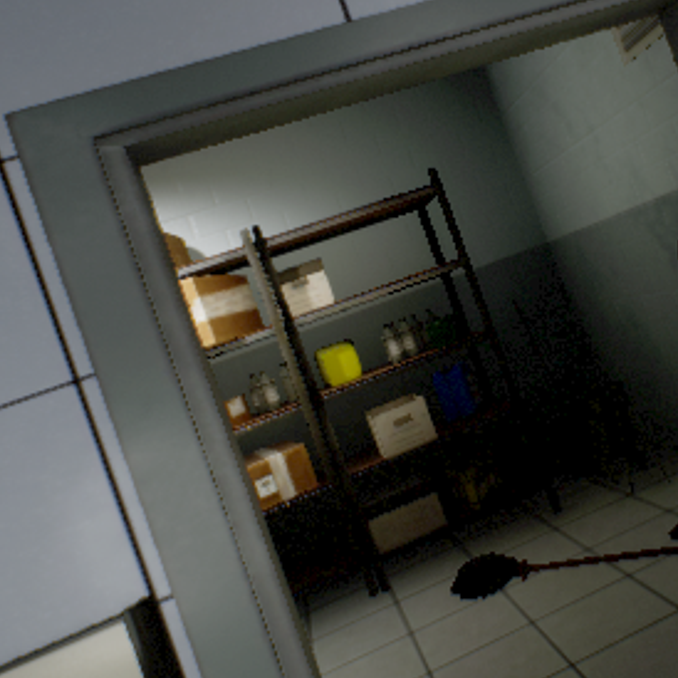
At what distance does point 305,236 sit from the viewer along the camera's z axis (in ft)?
17.1

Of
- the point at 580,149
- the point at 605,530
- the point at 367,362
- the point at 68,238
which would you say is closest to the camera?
the point at 68,238

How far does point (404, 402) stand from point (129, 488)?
356 cm

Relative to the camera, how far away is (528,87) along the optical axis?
4999 mm

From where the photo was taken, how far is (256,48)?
5.82 ft

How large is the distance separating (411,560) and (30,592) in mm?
3688

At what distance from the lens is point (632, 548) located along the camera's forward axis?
391 cm

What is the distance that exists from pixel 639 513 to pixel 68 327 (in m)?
3.52

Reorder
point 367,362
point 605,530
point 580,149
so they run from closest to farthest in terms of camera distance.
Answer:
1. point 605,530
2. point 580,149
3. point 367,362

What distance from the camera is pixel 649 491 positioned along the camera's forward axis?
4579 millimetres

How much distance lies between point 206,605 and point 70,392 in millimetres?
524

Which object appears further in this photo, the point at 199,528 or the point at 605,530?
the point at 605,530

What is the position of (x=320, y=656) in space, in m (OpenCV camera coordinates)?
(-0.06, 1.60, 4.27)

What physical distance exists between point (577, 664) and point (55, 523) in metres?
2.18

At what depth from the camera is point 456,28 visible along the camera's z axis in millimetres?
1806

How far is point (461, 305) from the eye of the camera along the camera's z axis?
5.53m

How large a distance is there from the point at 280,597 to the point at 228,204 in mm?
4071

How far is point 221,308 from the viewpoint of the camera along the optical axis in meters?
4.82

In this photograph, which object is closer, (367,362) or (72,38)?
(72,38)

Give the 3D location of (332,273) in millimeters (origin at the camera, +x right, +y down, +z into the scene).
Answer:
(-10, -480, 5571)

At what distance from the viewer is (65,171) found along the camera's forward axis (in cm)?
175

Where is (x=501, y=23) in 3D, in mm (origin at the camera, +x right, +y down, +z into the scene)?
(397, -770, 1824)

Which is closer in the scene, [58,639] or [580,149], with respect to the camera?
[58,639]
